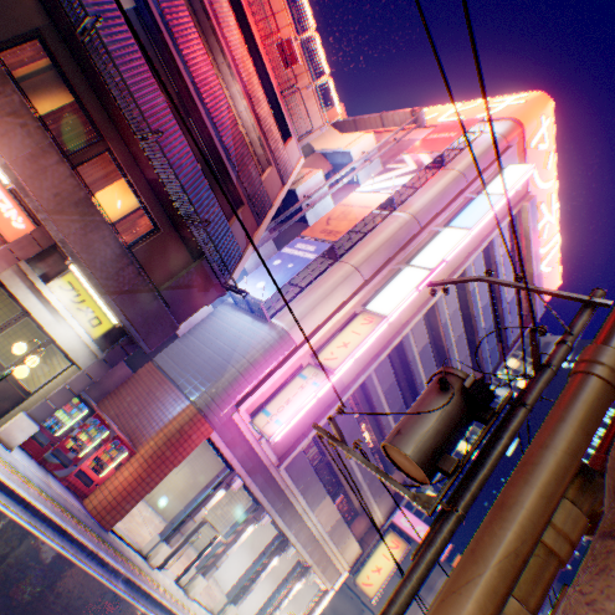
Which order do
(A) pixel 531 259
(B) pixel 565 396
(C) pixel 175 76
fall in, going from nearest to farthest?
(B) pixel 565 396 → (C) pixel 175 76 → (A) pixel 531 259

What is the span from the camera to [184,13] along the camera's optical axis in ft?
39.9

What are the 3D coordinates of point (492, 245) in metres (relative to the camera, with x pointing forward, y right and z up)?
(25.39, 11.34, 3.96)

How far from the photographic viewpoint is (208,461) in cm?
2474

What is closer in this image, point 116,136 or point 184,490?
point 116,136

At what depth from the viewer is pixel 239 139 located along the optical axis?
1457cm

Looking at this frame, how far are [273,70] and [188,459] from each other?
21.8 meters

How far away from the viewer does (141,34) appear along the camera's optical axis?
1163cm

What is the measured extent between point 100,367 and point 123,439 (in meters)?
3.15

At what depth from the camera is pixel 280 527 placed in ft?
64.0

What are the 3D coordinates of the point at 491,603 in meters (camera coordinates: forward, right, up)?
(1.61, 0.66, -1.07)

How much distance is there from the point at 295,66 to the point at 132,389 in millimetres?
17906

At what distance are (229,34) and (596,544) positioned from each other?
18.2m

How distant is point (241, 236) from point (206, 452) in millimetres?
15871

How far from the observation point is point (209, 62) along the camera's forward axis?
13.2 metres

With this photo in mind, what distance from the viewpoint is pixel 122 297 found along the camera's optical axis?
10.5 metres

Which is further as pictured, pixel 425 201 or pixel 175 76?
pixel 425 201

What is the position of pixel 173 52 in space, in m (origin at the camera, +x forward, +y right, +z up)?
(11.46, -4.19, 7.95)

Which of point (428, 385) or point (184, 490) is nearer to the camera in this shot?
point (428, 385)

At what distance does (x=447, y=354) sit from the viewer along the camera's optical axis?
25071 millimetres

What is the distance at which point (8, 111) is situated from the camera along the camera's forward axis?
25.5 ft

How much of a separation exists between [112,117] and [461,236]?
16219 mm

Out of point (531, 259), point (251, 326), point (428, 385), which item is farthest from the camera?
point (531, 259)
